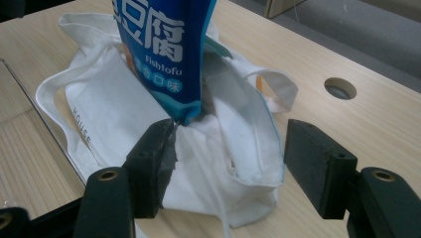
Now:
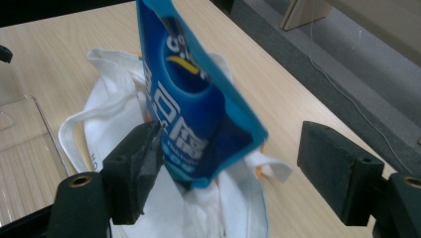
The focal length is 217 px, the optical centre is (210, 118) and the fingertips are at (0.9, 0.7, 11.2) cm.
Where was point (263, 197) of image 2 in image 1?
[270, 115]
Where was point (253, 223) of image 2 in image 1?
[263, 144]
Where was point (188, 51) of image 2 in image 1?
out of view
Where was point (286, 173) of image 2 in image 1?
[291, 91]
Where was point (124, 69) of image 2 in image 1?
[101, 31]
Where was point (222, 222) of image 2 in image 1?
[229, 154]
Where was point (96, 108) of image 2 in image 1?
[75, 68]
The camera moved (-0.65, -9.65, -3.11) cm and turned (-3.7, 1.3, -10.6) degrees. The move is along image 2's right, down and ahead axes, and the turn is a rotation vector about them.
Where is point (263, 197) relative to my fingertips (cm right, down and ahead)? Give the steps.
Same point in image 1: (270, 115)
Lens distortion: small
Without the rotation = (270, 115) rotated by (3.7, -1.3, 10.6) degrees = (266, 112)
Shift in y = 112 - 197 = -85 px
Pixels from centre = 112 - 118 = -6 px
Depth = (focal length * move down - pixels from centre * move ahead) / shift = (217 * (-9.65) - (-6) * (-3.11)) / (-85) = (-2094.05 - 18.66) / (-85) = -2112.71 / (-85) = 24.9 cm
Right of the camera ≈ 6.2 cm
Down from the camera ≈ 9.1 cm
From the fingertips = (right, down, depth) - fingertips = (6.2, 9.1, 24.9) - (0.9, 0.7, 11.2) = (5.3, 8.4, 13.7) cm
Between the fingers? no
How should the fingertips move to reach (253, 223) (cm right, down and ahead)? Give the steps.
Same point in image 1: (263, 144)
Lens distortion: small
Without the rotation = (263, 144) rotated by (3.7, -1.3, 10.6) degrees = (253, 139)
Shift in y = 139 - 223 = -84 px
Pixels from centre = 139 - 118 = 21 px
Depth = (focal length * move down - pixels from centre * move ahead) / shift = (217 * (-9.65) - 21 * (-3.11)) / (-84) = (-2094.05 - (-65.31)) / (-84) = -2028.74 / (-84) = 24.2 cm
Right of the camera ≈ 4.9 cm
Down from the camera ≈ 11.8 cm
From the fingertips = (right, down, depth) - fingertips = (4.9, 11.8, 24.2) - (0.9, 0.7, 11.2) = (4.0, 11.1, 13.0) cm
Between the fingers? no
